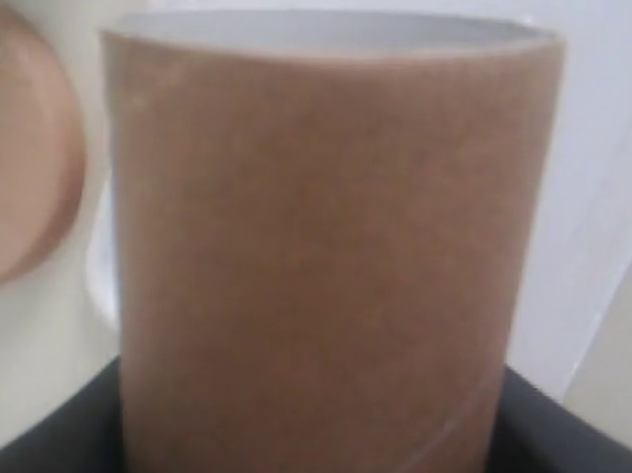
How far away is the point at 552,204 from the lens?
246 mm

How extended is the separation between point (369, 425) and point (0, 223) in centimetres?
23.2

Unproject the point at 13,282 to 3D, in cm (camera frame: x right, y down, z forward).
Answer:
(-13.5, 2.1, 30.1)

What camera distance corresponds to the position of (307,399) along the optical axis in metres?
0.08

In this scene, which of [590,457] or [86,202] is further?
[86,202]

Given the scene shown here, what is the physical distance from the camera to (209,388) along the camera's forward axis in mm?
83

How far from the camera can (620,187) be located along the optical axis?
0.24 meters

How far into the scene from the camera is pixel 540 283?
0.835 feet

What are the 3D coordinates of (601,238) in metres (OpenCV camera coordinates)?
(0.102, 0.001, 0.247)

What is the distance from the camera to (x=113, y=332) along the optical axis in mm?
297

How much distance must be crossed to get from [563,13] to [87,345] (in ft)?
0.77

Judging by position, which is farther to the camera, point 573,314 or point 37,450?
point 573,314

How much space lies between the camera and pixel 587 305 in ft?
0.83

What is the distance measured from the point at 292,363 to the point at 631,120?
0.653ft

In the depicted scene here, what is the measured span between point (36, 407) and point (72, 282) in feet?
0.22

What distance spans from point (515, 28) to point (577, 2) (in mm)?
24

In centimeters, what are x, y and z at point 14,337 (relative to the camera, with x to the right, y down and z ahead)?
(-13.8, 4.6, 30.8)

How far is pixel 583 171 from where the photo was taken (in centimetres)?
24.3

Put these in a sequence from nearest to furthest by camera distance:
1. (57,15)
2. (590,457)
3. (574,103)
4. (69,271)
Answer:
1. (590,457)
2. (574,103)
3. (57,15)
4. (69,271)

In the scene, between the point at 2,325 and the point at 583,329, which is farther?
the point at 2,325

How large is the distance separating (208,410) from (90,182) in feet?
0.70

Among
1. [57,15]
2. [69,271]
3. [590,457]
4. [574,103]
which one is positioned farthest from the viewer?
[69,271]

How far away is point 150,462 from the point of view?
0.307 ft
